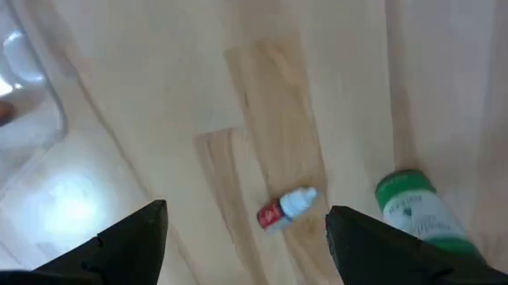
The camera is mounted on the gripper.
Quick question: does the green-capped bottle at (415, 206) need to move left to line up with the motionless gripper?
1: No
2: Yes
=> 2
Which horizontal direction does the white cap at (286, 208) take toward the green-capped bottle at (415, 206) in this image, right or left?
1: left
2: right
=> 2
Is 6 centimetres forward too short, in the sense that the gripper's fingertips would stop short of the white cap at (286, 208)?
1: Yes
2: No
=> 1
